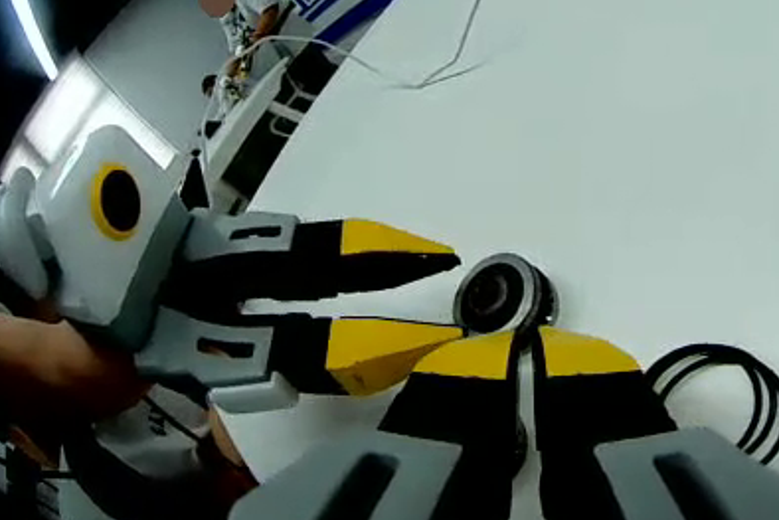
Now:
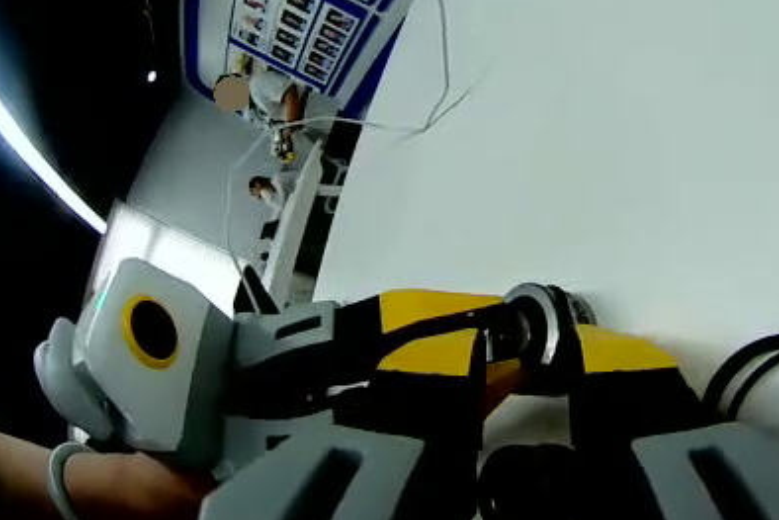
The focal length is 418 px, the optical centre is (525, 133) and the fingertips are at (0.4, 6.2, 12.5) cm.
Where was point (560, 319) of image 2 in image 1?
[534, 291]
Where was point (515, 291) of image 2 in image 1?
[495, 257]
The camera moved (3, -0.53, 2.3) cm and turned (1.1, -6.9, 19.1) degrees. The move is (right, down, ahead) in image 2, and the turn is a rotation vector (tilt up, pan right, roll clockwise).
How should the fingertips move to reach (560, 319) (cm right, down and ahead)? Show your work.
In image 1: (534, 291)
Lens distortion: small
Corrected for the turn = (534, 291) rotated by (-1.1, 6.9, -19.1) degrees = (638, 283)
Shift in x = 638 - 560 = 78 px
Pixels from centre = 638 - 525 = 113 px
Depth = (focal length * move right - pixels from centre * move ahead) / shift = (418 * 3 - 113 * 2.3) / 78 = (1254 - 259.9) / 78 = 994.1 / 78 = 12.7 cm
Right of the camera: about 1.2 cm
Down from the camera: about 6.1 cm
From the fingertips = (right, down, depth) - fingertips = (1.2, 6.1, 12.7) - (0.4, 6.2, 12.5) = (0.8, -0.1, 0.2) cm
Would the fingertips close on that exact spot? yes
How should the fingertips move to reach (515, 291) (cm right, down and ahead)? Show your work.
In image 1: (495, 257)
Lens distortion: small
Corrected for the turn = (495, 257) rotated by (-1.1, 6.9, -19.1) degrees = (588, 261)
Shift in x = 588 - 515 = 73 px
Pixels from centre = 588 - 525 = 63 px
Depth = (focal length * move right - pixels from centre * move ahead) / shift = (418 * 3 - 63 * 2.3) / 73 = (1254 - 144.9) / 73 = 1109.1 / 73 = 15.2 cm
Right of the camera: about -0.4 cm
Down from the camera: about 6.0 cm
From the fingertips = (right, down, depth) - fingertips = (-0.4, 6.0, 15.2) - (0.4, 6.2, 12.5) = (-0.8, -0.2, 2.7) cm
Would the fingertips close on that exact spot? no
